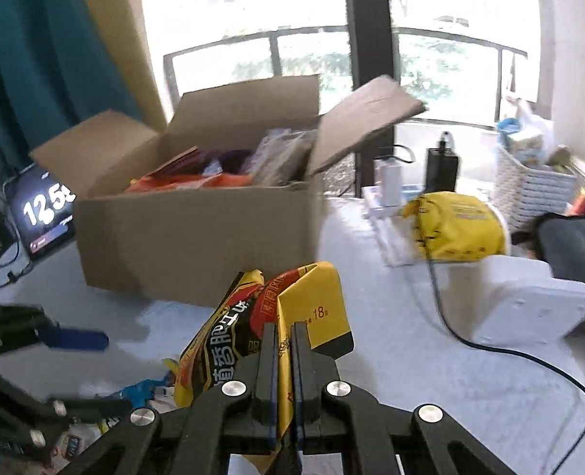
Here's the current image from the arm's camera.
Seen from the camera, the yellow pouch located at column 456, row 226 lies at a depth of 0.26 m.
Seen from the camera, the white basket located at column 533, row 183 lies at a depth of 0.27 m.
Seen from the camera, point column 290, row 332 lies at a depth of 0.12 m.
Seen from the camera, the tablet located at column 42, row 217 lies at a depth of 0.41 m.
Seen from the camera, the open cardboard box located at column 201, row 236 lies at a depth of 0.25 m.
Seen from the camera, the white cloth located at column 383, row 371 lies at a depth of 0.22 m.
